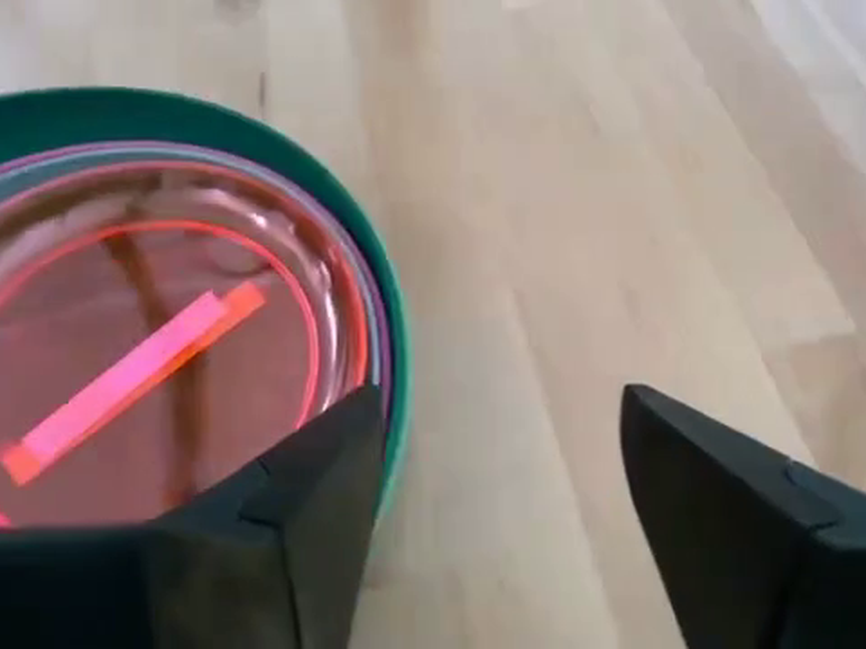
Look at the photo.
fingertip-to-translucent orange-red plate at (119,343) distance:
6.2 in
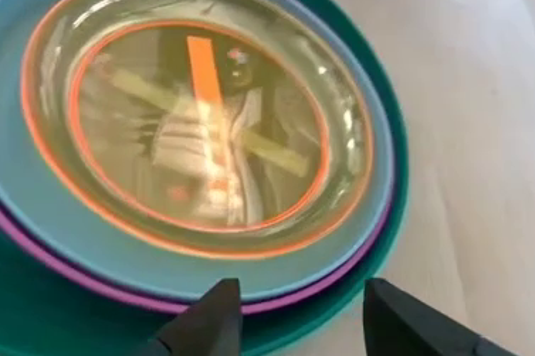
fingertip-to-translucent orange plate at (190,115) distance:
5.2 in
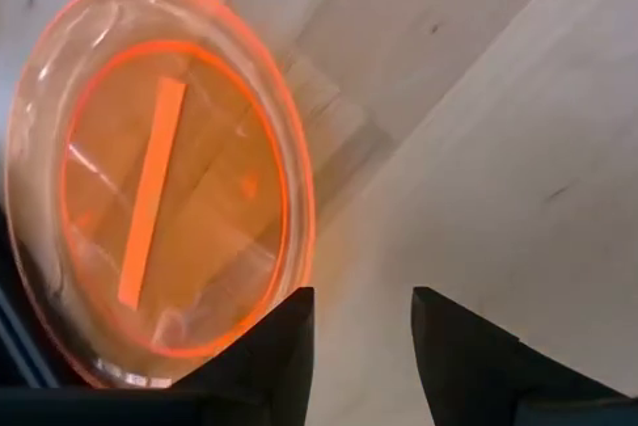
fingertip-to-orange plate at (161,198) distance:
3.9 in
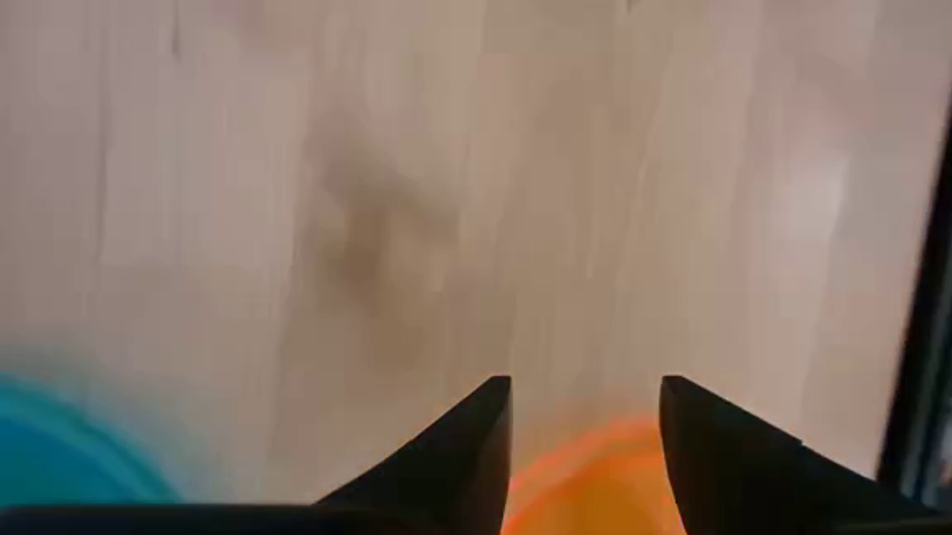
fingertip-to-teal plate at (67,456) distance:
5.6 in
